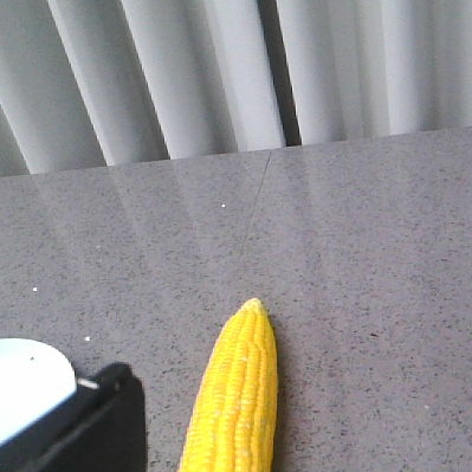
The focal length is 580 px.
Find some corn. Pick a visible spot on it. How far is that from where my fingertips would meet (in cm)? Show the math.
Where the fingertips would meet: pixel (333, 400), depth ~ 11.7 cm
Corn: pixel (231, 428), depth ~ 31.4 cm
Ahead = object depth - fingertip depth = 31.4 - 11.7 = 19.7 cm
Right of the fingertips ~ -5.0 cm
Down from the fingertips ~ 6.9 cm
Total distance = sqrt(ahead**2 + right**2 + down**2) = sqrt(19.7**2 + (-5.0)**2 + 6.9**2) = 21.5 cm
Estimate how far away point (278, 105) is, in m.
0.754
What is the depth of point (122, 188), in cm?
70.8
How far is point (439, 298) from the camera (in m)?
0.455
